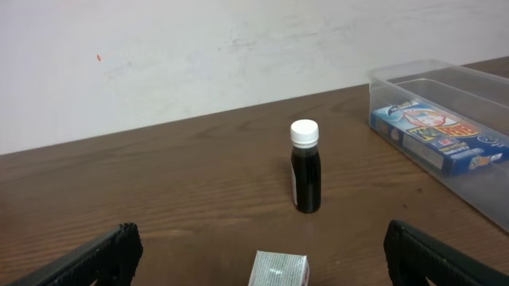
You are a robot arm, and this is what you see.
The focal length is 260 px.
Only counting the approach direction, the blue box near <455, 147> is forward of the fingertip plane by 20.0 centimeters.
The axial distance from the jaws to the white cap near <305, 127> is 18.5 centimeters.
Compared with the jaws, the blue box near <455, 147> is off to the right.
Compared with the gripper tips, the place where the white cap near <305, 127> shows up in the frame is higher.
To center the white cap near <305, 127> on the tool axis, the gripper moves 5.2 centimeters to the right and 3.4 centimeters down.
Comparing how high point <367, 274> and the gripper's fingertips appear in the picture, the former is lower.
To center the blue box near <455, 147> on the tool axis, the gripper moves 23.6 centimeters to the right and 6.5 centimeters down.
